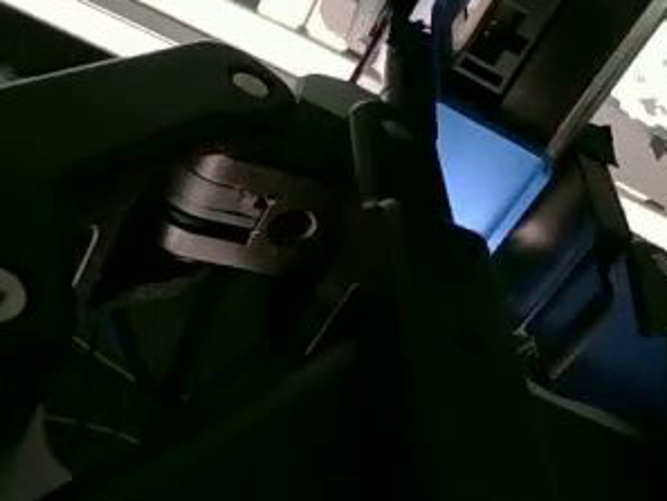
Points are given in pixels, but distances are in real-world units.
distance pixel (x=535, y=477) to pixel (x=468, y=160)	6.8 centimetres
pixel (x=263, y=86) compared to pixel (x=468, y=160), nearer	Pixel (x=263, y=86)
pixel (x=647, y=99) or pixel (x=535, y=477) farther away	Pixel (x=647, y=99)
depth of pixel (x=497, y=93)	13.2 centimetres
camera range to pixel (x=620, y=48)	12.4 centimetres
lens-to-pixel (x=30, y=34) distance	117.1 centimetres
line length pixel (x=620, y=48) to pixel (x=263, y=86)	5.2 centimetres
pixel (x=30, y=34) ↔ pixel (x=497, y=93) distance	115.1 centimetres
